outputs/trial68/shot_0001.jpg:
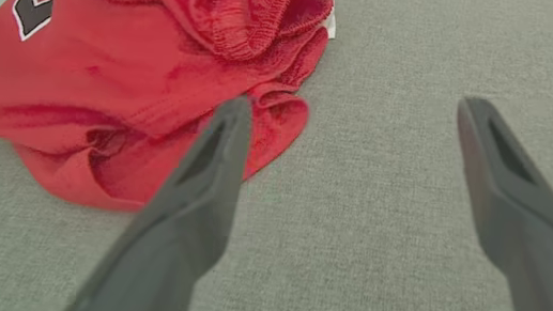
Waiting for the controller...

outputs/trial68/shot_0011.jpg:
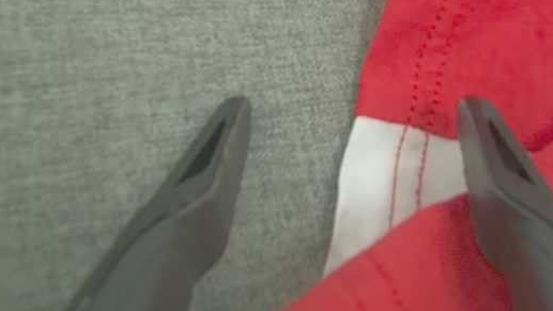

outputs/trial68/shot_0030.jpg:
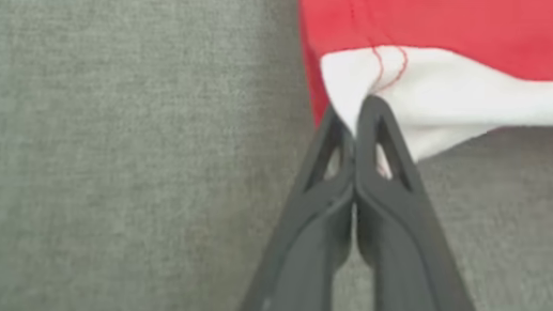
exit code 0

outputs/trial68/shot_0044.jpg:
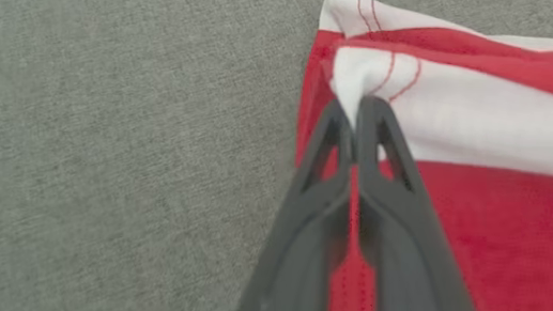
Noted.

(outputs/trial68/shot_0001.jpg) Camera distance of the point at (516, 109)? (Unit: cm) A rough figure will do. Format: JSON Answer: {"answer_cm": 29}
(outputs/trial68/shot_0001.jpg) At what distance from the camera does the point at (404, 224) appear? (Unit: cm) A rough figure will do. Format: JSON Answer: {"answer_cm": 25}
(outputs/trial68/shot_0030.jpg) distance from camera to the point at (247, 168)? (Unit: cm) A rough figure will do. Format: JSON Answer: {"answer_cm": 13}
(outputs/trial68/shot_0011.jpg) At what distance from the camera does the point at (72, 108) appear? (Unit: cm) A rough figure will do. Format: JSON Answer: {"answer_cm": 9}
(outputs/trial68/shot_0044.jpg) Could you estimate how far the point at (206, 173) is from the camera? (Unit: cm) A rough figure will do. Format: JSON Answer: {"answer_cm": 17}
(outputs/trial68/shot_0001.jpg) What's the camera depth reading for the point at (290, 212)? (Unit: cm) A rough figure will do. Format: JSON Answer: {"answer_cm": 26}
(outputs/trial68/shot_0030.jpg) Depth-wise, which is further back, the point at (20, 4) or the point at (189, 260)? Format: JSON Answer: {"answer": "point at (20, 4)"}
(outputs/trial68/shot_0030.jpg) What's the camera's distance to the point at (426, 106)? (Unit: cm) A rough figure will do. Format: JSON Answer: {"answer_cm": 11}
